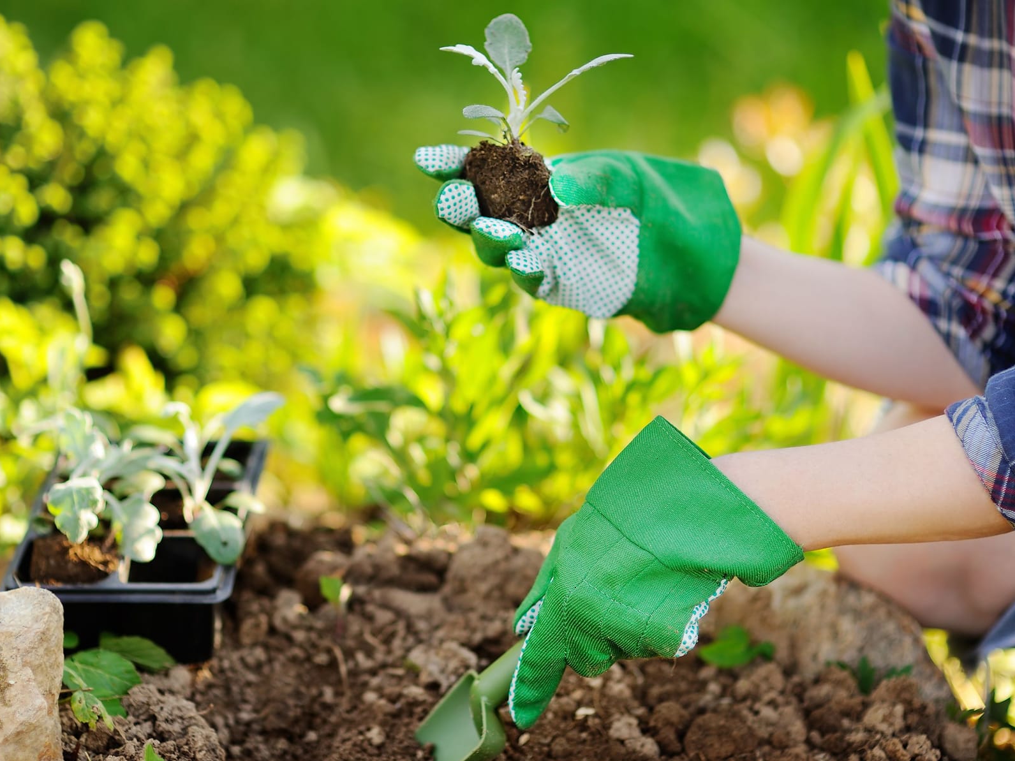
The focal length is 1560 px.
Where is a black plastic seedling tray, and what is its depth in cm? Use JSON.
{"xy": [152, 584], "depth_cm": 92.5}
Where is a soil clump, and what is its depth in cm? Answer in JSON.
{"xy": [512, 184], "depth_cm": 88.6}
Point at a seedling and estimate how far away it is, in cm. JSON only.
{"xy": [506, 152], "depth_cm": 88.1}
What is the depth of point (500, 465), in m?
1.142
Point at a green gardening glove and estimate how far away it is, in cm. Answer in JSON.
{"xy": [610, 235], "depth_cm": 94.1}
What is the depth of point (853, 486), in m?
0.802
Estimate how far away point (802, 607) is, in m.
1.011
